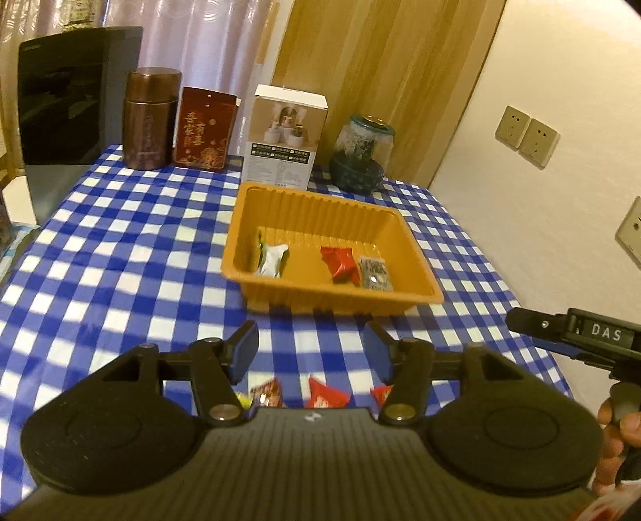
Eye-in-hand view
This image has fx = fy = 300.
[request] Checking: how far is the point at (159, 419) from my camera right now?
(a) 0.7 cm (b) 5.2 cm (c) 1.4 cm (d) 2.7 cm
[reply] (b) 5.2 cm
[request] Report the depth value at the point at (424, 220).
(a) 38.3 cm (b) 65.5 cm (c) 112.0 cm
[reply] (b) 65.5 cm
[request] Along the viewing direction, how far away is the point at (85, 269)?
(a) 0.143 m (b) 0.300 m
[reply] (b) 0.300 m
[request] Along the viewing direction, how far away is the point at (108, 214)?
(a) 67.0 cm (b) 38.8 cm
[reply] (b) 38.8 cm
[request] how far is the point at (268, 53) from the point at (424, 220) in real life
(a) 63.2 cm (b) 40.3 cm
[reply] (a) 63.2 cm
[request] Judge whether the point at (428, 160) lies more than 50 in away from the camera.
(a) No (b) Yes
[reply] (a) No
